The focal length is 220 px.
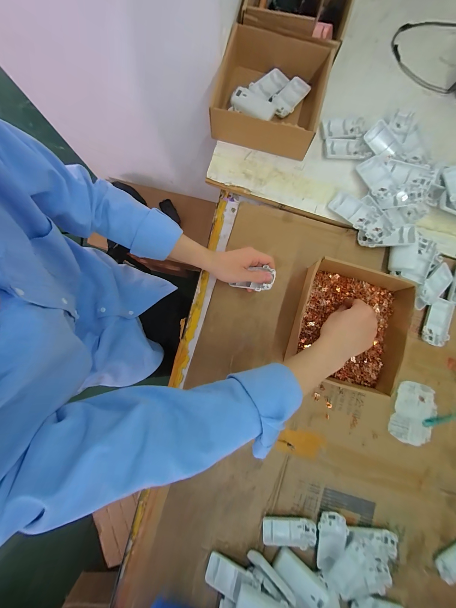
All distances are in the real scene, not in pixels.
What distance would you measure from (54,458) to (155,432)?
0.288 ft

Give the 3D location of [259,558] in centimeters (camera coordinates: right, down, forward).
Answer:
(5.5, 44.2, 37.7)

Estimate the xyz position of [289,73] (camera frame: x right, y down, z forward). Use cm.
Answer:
(13.3, -49.7, 46.7)

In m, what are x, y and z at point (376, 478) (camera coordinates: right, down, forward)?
(0.277, 0.326, 0.405)

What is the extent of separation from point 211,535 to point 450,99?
1035mm

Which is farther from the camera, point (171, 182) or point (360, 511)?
point (171, 182)

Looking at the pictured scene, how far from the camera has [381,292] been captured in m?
0.425

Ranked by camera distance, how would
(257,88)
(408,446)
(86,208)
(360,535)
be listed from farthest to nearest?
(257,88) > (408,446) > (360,535) > (86,208)

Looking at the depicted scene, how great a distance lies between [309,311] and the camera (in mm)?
418

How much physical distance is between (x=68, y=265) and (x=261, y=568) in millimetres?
613

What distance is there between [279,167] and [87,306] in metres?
0.504

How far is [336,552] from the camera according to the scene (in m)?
0.382

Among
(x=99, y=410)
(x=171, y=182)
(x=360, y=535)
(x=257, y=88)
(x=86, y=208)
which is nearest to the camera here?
(x=99, y=410)

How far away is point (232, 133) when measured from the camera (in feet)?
1.450

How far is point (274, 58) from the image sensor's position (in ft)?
1.490

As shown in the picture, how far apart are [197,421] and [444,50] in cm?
92.5

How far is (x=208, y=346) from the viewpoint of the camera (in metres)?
0.443

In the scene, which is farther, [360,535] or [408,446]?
[408,446]

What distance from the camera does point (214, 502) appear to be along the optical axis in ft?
1.347

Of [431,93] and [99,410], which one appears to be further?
[431,93]

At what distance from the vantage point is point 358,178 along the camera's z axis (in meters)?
0.456

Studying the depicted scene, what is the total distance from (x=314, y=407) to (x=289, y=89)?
67.0cm

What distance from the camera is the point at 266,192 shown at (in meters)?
0.456
